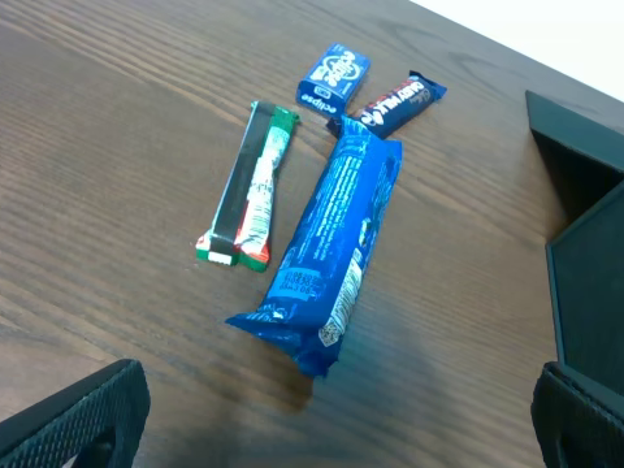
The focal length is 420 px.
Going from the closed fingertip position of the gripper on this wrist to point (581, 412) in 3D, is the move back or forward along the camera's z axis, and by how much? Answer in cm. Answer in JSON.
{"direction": "back", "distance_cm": 2.1}

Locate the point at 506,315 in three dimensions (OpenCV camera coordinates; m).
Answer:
(0.129, 0.054, 0.271)

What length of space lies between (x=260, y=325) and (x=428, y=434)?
0.104 metres

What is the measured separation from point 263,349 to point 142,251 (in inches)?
3.28

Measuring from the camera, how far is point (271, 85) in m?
0.346

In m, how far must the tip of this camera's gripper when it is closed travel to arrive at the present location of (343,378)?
0.130

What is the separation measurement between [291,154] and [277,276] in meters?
0.125

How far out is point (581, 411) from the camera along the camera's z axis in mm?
74

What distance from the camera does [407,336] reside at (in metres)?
0.243

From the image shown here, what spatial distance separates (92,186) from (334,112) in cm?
18.2

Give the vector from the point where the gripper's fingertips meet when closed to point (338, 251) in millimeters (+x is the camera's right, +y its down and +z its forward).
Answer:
(8, -25, 113)

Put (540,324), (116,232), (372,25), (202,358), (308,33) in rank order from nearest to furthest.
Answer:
(202,358), (116,232), (540,324), (308,33), (372,25)

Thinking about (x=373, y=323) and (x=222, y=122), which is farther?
(x=222, y=122)

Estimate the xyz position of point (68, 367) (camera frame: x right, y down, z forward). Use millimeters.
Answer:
(-106, 58, 189)

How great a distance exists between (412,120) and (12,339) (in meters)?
0.323

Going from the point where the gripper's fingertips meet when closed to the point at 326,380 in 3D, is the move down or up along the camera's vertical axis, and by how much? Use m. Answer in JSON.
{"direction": "down", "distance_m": 0.041}

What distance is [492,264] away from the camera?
0.295m

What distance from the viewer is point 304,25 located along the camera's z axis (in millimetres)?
418

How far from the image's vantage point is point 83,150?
0.259 m

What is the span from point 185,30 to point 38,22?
0.338 ft

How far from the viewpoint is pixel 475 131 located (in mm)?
391

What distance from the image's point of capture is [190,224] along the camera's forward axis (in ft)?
0.815

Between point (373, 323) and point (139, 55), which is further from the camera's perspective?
point (139, 55)

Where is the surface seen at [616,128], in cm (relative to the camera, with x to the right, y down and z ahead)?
(37.3, -13.0, 49.0)

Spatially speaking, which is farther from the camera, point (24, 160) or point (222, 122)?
point (222, 122)

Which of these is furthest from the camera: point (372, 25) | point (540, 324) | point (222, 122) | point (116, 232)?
point (372, 25)

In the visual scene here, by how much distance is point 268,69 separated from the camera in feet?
1.176
